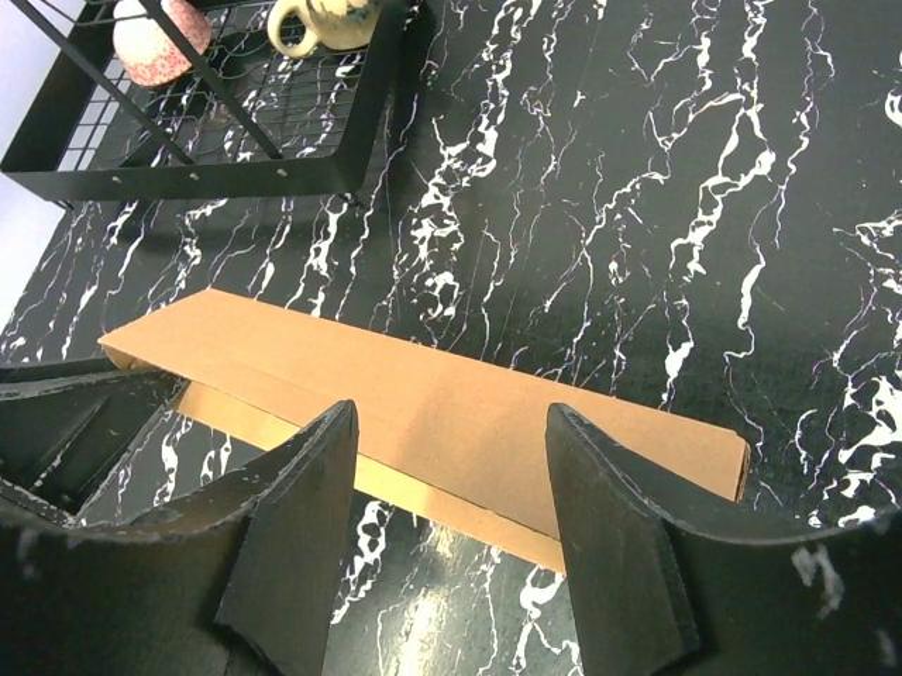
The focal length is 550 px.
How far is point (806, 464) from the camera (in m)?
0.331
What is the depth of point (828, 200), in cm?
37.5
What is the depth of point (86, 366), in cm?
27.3
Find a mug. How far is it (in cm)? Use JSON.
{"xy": [343, 24], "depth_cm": 53.1}
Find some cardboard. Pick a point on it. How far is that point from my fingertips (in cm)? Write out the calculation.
Where the fingertips would meet: pixel (450, 416), depth ~ 14.9 cm
Cardboard: pixel (453, 426), depth ~ 19.8 cm
Ahead = object depth - fingertip depth = 19.8 - 14.9 = 4.9 cm
Right of the fingertips ~ 0.1 cm
Down from the fingertips ~ 1.0 cm
Total distance = sqrt(ahead**2 + right**2 + down**2) = sqrt(4.9**2 + 0.1**2 + 1.0**2) = 5.0 cm
